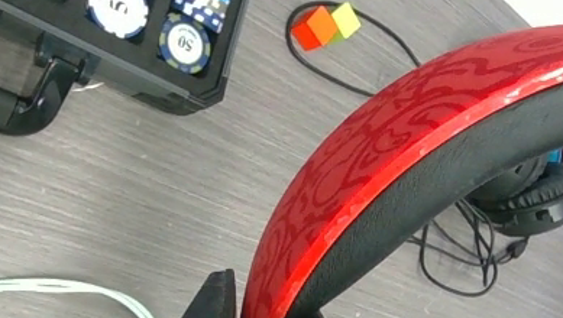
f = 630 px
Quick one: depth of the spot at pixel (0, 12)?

362 mm

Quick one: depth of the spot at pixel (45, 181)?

413 mm

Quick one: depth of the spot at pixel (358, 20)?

614 mm

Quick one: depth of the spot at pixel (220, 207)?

494 mm

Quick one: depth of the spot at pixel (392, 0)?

647 mm

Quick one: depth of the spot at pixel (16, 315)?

390 mm

